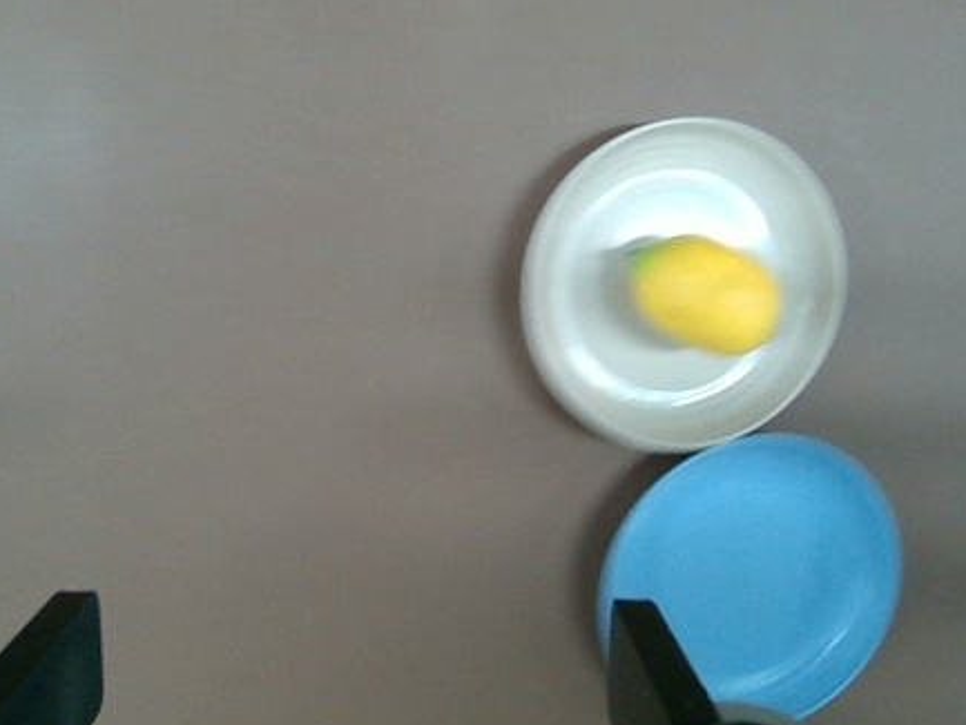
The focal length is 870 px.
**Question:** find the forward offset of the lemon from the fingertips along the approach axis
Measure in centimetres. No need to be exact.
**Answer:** 31 cm

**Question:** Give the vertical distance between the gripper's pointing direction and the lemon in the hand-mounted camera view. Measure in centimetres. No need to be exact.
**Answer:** 5 cm up

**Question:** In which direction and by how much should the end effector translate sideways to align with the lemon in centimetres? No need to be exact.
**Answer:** 17 cm right

